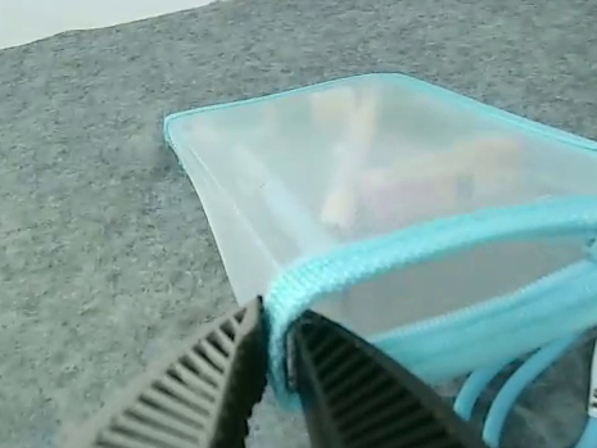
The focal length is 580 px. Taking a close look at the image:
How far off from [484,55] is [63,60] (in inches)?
11.13

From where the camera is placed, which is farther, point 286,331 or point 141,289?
point 141,289

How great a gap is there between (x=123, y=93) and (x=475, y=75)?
21.6cm

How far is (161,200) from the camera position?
0.298 metres

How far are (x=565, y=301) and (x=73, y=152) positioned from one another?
0.279 meters

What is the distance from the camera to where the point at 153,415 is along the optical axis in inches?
3.66

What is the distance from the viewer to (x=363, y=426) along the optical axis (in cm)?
9.0

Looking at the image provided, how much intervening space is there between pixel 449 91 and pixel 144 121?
0.177 m

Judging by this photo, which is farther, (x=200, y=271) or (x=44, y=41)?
(x=44, y=41)

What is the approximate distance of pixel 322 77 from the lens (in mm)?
347

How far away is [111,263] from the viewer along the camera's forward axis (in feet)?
0.898

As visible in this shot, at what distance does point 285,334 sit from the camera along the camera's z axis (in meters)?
0.127

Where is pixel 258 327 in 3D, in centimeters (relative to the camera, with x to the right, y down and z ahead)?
(-0.8, 2.2, 12.4)

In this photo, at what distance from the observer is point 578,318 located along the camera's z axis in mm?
155

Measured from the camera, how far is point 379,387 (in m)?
0.099

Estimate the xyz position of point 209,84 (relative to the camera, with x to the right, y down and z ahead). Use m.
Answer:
(-0.055, -0.087, 0.364)

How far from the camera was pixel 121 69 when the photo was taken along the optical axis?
15.42 inches

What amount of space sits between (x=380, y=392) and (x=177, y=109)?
0.283 metres

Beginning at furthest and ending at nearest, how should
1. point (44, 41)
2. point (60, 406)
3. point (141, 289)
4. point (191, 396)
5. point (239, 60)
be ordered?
point (44, 41) → point (239, 60) → point (141, 289) → point (60, 406) → point (191, 396)

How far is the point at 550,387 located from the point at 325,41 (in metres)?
0.260

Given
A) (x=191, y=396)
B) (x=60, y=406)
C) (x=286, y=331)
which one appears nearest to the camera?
(x=191, y=396)

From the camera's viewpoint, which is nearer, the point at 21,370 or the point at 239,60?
the point at 21,370

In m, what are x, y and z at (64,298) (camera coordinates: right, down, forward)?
(-0.103, 0.033, 0.264)
